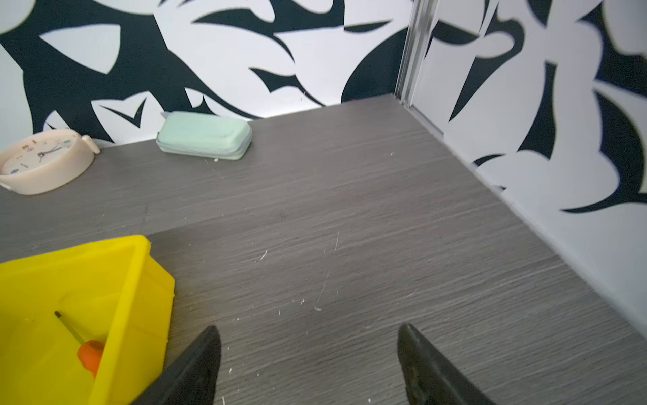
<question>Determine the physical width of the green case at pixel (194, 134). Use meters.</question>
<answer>About 0.072 m across.</answer>
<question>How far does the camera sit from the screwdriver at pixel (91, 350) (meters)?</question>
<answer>Looks like 0.210 m.</answer>
